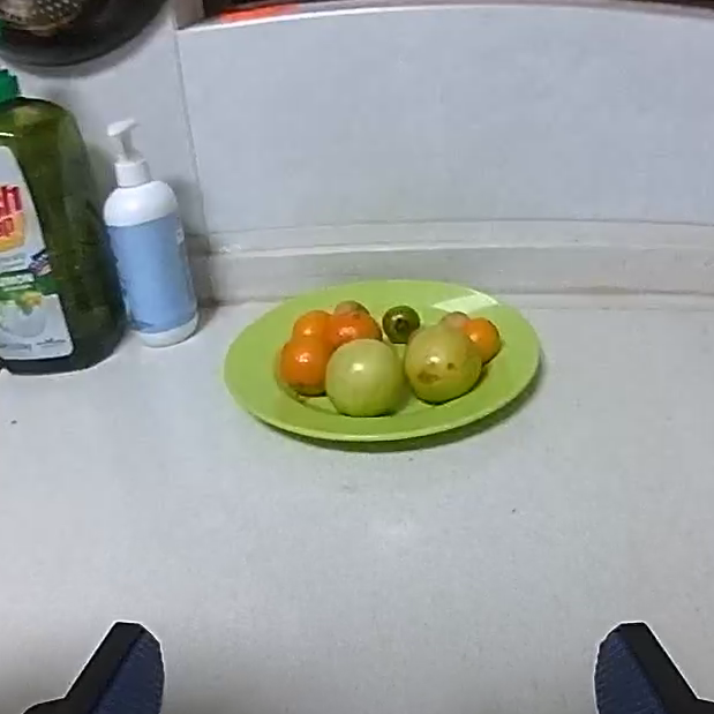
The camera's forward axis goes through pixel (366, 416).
Give three numbers, x, y, z, in meters: the position of the fruits relative to the camera, with axes x right, y down, z forward. [0.006, -0.048, 0.441]
